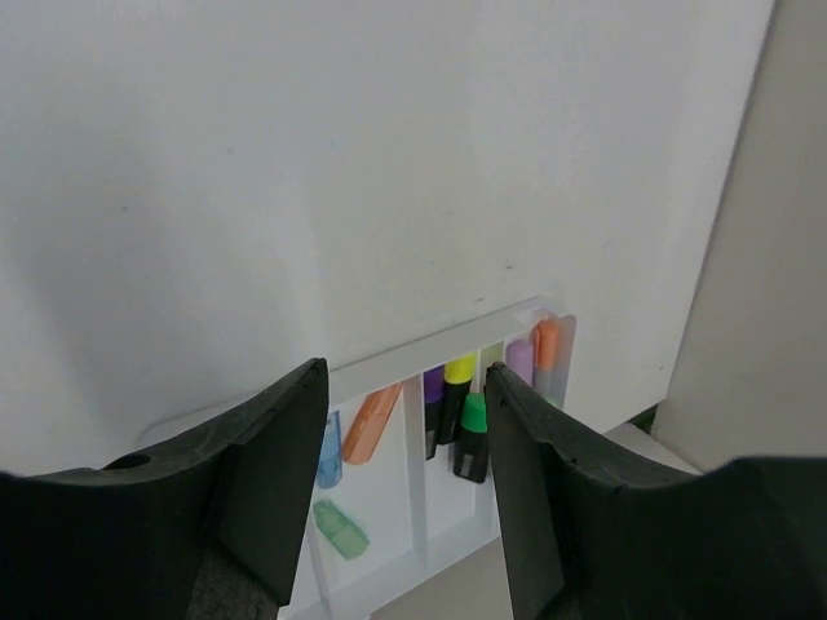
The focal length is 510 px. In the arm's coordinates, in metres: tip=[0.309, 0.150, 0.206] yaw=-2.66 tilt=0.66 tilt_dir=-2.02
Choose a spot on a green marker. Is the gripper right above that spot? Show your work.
Green marker: pixel (340, 530)
Going straight down, the gripper lands at: (239, 205)
Gap right in the image ≈ 0.034 m
Gap up in the image ≈ -0.295 m
Image right, in the arm's axes = (cos(yaw), sin(yaw)) = (cos(-2.66), sin(-2.66)) = (-0.886, -0.463)
Image up, in the arm's axes = (-sin(yaw), cos(yaw)) = (0.463, -0.886)
Move = gap right · image right + gap up · image up = 0.034 · (-0.886, -0.463) + (-0.295) · (0.463, -0.886) = (-0.167, 0.246) m
Goal = tip + move = (0.309, 0.150) + (-0.167, 0.246) = (0.142, 0.396) m
Length of the move = √((-0.167)² + 0.246²) = 0.297 m
Lined up (within 0.02 m)? 0.297 ≥ 0.02, so no
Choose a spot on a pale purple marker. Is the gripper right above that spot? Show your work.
Pale purple marker: pixel (521, 349)
Going straight down, the gripper lands at: (239, 205)
Gap right in the image ≈ 0.220 m
Gap up in the image ≈ -0.166 m
Image right, in the arm's axes = (cos(yaw), sin(yaw)) = (cos(-2.66), sin(-2.66)) = (-0.886, -0.463)
Image up, in the arm's axes = (-sin(yaw), cos(yaw)) = (0.463, -0.886)
Move = gap right · image right + gap up · image up = 0.220 · (-0.886, -0.463) + (-0.166) · (0.463, -0.886) = (-0.272, 0.045) m
Goal = tip + move = (0.309, 0.150) + (-0.272, 0.045) = (0.037, 0.195) m
Length of the move = √((-0.272)² + 0.045²) = 0.276 m
Lined up (within 0.02 m)? 0.276 ≥ 0.02, so no
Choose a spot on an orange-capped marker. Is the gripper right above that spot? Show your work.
Orange-capped marker: pixel (366, 432)
Going straight down, the gripper lands at: (239, 205)
Gap right in the image ≈ 0.063 m
Gap up in the image ≈ -0.192 m
Image right, in the arm's axes = (cos(yaw), sin(yaw)) = (cos(-2.66), sin(-2.66)) = (-0.886, -0.463)
Image up, in the arm's axes = (-sin(yaw), cos(yaw)) = (0.463, -0.886)
Move = gap right · image right + gap up · image up = 0.063 · (-0.886, -0.463) + (-0.192) · (0.463, -0.886) = (-0.145, 0.141) m
Goal = tip + move = (0.309, 0.150) + (-0.145, 0.141) = (0.164, 0.291) m
Length of the move = √((-0.145)² + 0.141²) = 0.202 m
Lined up (within 0.02 m)? 0.202 ≥ 0.02, so no
